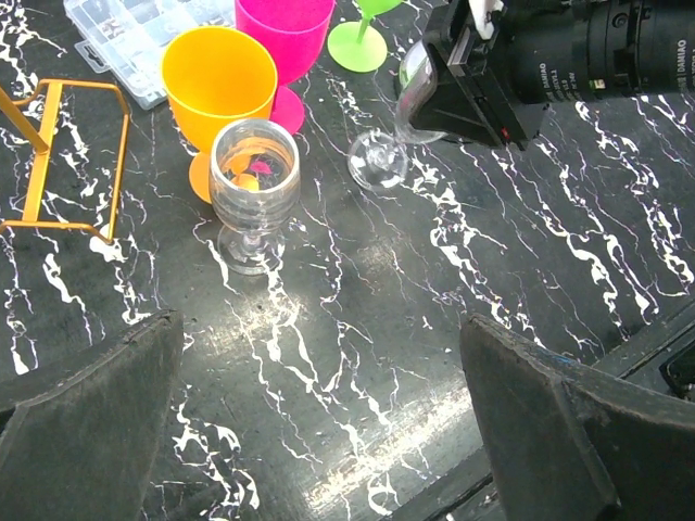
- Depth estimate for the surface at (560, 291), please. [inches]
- Estimated at 21.3 inches.
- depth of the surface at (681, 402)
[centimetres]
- The camera is 8.1 centimetres from the surface at (681, 402).
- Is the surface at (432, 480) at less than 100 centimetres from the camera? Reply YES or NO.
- YES
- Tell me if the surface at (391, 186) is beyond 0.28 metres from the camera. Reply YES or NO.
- YES
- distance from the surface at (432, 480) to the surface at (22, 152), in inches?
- Best guess: 20.5 inches.
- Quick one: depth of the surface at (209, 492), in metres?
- That's 0.406 metres.
